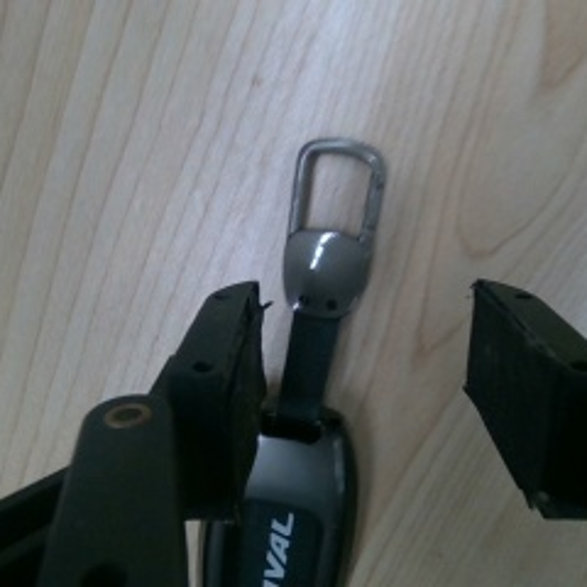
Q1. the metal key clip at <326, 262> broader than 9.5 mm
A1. Yes.

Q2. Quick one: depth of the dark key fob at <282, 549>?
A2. 143 mm.

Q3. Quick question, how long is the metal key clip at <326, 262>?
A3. 43 mm.

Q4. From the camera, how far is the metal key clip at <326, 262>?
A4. 130 mm.

